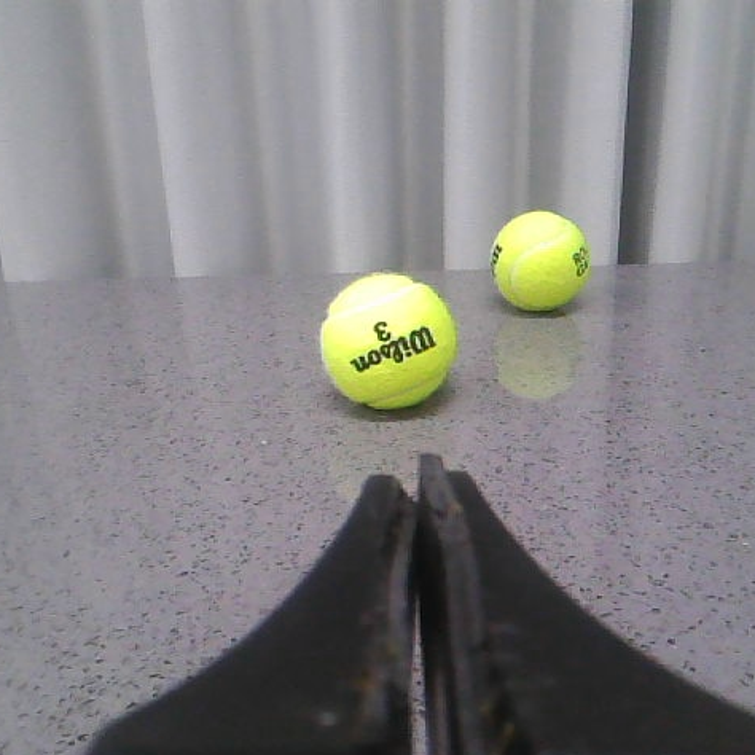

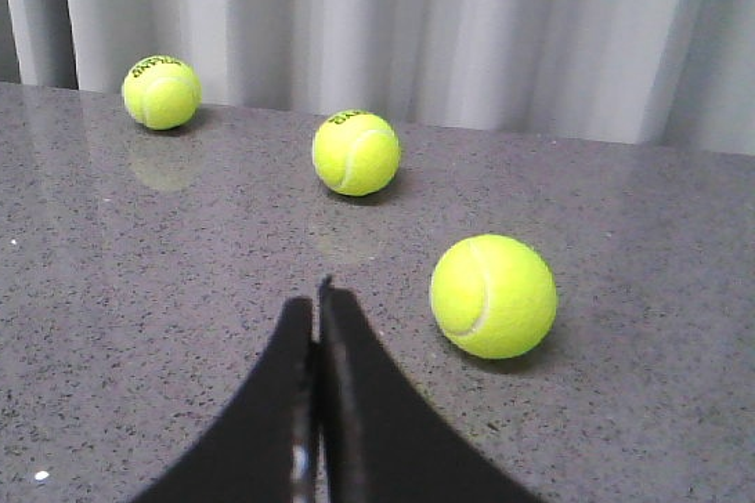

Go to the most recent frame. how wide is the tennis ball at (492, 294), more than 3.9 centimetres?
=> Yes
